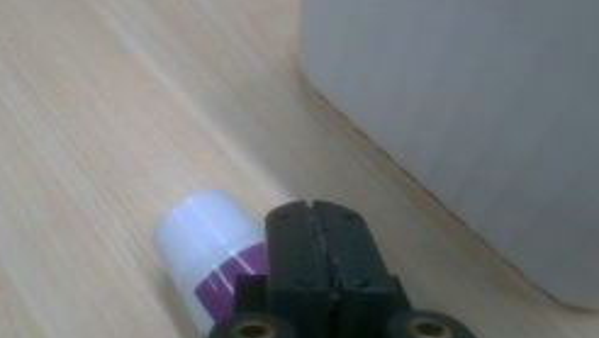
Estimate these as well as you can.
- Would you say the spot at [485, 275] or the spot at [546, 181] is farther from the camera?
- The spot at [485, 275]
- What is the depth separation between the spot at [28, 334] and the spot at [327, 30], the farther of the two (inches)?
- 1.4 inches
- Is the spot at [227, 10] nearer to the point the photo was taken from than the spot at [57, 96]?
- No
- How much distance separates the camera from the spot at [432, 149] (inches)?
- 6.7 inches
- Find the real distance, not the image one, between the spot at [28, 334] and the spot at [432, 149]. Use inches.
- 5.3 inches
